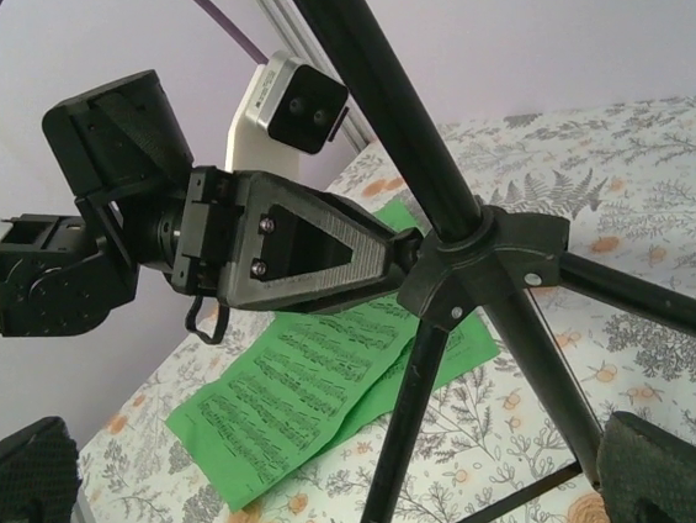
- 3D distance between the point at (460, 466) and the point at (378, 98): 12 inches
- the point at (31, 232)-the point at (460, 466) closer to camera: the point at (31, 232)
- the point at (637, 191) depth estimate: 19 inches
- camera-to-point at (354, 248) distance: 9 inches
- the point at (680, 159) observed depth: 19 inches
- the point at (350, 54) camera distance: 6 inches
